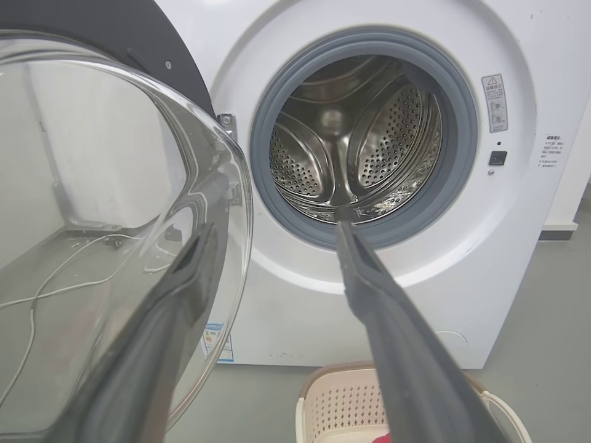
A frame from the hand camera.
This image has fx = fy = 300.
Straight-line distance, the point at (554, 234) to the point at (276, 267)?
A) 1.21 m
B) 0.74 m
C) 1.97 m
A) 1.21 m
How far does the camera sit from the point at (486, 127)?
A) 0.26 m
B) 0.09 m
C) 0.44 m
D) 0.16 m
C) 0.44 m
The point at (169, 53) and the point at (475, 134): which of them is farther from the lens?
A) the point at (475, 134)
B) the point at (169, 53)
A) the point at (475, 134)
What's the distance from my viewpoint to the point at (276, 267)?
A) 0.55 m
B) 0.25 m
A) 0.55 m
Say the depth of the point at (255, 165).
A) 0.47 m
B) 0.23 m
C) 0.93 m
A) 0.47 m
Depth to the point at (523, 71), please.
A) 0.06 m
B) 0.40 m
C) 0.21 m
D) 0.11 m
B) 0.40 m
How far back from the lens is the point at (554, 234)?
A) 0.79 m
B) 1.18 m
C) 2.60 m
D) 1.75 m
B) 1.18 m
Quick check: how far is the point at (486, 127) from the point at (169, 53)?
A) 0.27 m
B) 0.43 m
B) 0.43 m
